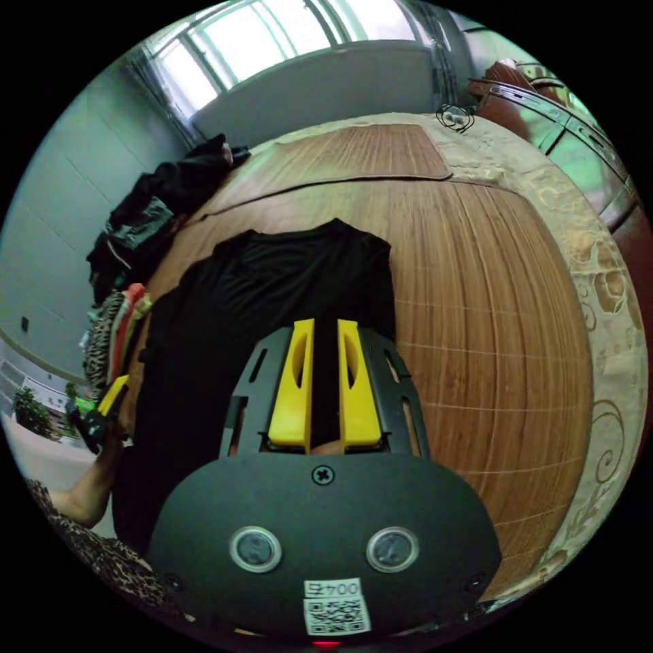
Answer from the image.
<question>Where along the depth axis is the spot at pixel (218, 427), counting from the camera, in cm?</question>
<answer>22.8 cm</answer>
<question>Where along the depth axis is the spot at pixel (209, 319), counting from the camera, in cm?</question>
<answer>31.8 cm</answer>
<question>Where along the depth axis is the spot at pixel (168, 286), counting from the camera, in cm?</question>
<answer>44.9 cm</answer>
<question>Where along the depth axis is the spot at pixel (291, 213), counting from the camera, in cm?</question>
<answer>37.0 cm</answer>
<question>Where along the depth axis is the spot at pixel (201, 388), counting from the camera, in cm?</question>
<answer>26.4 cm</answer>
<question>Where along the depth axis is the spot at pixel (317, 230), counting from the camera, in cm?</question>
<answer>31.6 cm</answer>
